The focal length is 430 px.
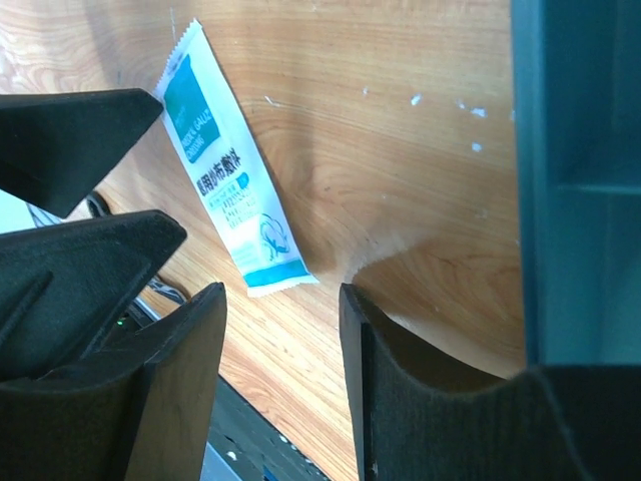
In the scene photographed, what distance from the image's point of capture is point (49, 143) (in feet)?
0.584

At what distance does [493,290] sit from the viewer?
0.110 m

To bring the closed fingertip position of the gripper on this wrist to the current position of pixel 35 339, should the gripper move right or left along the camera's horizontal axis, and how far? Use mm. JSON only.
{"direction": "left", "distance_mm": 68}

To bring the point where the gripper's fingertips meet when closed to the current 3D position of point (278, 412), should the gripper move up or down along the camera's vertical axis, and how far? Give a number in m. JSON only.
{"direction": "down", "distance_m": 0.079}

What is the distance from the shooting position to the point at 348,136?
122 mm

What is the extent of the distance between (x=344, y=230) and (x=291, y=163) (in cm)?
2.8

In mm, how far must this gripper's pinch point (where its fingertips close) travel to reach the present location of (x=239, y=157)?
54

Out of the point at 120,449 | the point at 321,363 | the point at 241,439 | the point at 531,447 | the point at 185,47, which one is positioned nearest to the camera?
the point at 531,447

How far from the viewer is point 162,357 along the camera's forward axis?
0.269 ft

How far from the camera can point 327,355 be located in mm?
180

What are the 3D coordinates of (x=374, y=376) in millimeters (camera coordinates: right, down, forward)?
(10, 27, 85)

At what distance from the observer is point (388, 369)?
0.259ft

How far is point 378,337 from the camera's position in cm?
9.5

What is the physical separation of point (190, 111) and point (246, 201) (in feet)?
0.143

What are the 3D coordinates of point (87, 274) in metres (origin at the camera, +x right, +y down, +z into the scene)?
(-0.064, 0.009, 0.115)

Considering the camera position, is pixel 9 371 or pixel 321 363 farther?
pixel 321 363

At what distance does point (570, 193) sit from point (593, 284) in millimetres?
25

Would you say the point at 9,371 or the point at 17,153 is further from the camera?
the point at 17,153

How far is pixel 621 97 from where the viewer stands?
2.91 inches

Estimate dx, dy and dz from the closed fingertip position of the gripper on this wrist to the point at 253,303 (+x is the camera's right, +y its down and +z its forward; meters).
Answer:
(-0.019, 0.012, 0.059)

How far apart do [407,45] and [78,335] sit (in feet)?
0.390

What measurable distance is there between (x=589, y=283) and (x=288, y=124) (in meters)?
0.092

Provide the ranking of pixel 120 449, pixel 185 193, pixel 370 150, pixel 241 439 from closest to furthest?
pixel 120 449 < pixel 370 150 < pixel 185 193 < pixel 241 439

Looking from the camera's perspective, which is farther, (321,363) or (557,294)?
(321,363)

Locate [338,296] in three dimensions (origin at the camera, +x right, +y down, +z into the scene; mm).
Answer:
(6, 20, 157)

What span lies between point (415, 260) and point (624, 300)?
0.166 ft

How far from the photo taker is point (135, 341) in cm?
9.2
